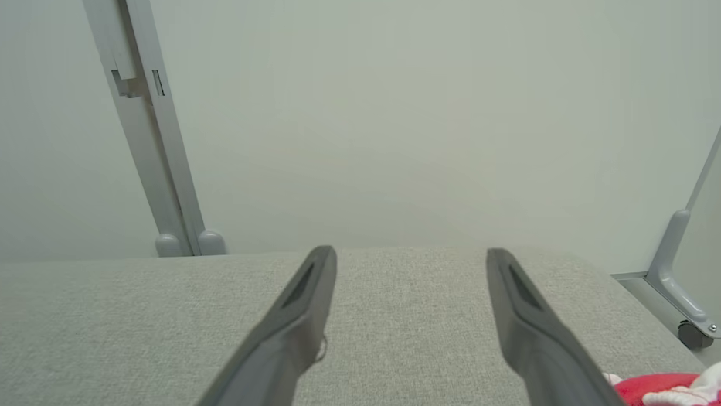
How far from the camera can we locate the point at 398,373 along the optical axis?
24.6cm

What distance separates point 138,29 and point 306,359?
60.5 centimetres

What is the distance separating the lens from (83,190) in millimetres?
636

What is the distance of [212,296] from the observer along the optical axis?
1.069ft

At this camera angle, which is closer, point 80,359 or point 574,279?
point 80,359

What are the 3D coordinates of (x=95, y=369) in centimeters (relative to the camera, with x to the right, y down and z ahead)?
(-17.1, 10.8, 25.3)

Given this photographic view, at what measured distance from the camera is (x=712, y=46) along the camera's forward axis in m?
0.579

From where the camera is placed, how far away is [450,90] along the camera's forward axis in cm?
59.2

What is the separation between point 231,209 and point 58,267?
30.0 cm

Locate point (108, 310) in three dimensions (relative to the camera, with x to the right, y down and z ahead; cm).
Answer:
(-19.6, 8.4, 30.9)

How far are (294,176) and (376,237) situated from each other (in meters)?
0.182

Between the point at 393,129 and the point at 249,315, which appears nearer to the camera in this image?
the point at 249,315

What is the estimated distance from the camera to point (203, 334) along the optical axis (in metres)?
0.281

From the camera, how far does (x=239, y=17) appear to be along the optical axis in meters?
0.542

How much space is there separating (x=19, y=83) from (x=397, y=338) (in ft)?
2.081

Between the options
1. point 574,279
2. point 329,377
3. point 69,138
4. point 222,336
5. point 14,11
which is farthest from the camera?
point 69,138

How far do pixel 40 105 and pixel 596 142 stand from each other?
870 millimetres

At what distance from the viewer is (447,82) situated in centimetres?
58.7

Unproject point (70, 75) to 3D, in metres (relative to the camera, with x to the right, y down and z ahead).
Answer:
(-0.399, -0.176, 0.565)

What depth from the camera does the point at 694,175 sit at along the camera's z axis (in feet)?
2.233

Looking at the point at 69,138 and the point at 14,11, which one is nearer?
the point at 14,11

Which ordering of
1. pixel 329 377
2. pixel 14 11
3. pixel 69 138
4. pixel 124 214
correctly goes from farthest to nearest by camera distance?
1. pixel 124 214
2. pixel 69 138
3. pixel 14 11
4. pixel 329 377

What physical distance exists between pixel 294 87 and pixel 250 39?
8.3 cm
